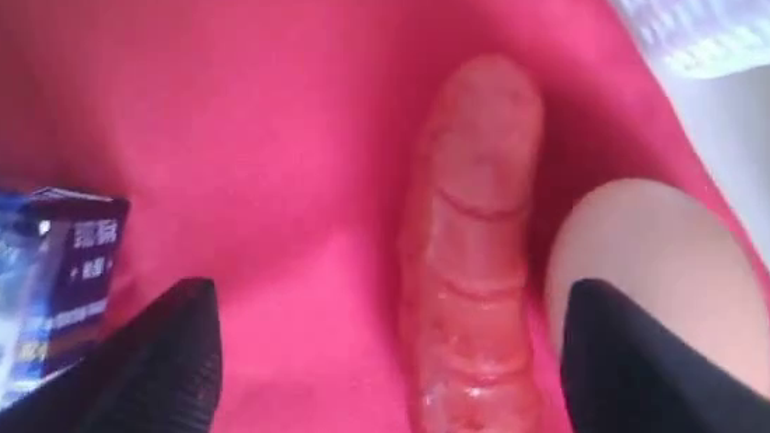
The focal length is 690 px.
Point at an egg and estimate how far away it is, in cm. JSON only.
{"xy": [660, 276], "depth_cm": 12.8}
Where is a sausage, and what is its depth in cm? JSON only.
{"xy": [476, 276], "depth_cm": 14.2}
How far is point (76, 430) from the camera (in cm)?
7.2
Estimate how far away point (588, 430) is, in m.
0.101
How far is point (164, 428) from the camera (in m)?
0.086
